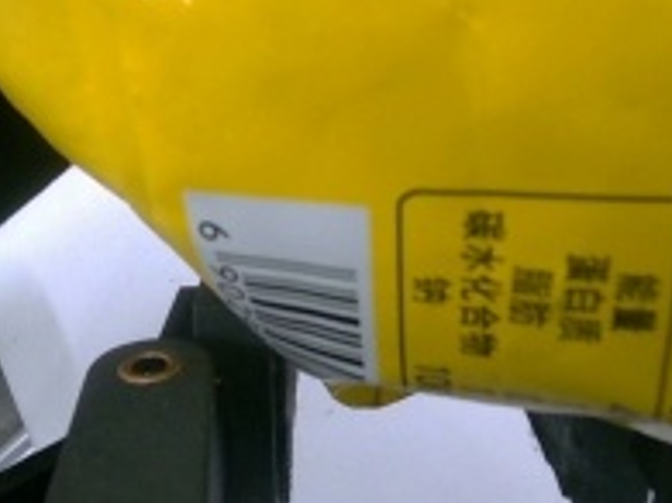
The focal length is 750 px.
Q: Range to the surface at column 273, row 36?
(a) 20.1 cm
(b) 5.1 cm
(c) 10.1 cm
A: b
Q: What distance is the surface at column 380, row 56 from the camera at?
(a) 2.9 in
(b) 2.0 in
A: b
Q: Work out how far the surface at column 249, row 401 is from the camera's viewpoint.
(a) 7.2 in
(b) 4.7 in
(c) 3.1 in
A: c
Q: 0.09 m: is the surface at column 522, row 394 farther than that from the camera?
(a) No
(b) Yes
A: a
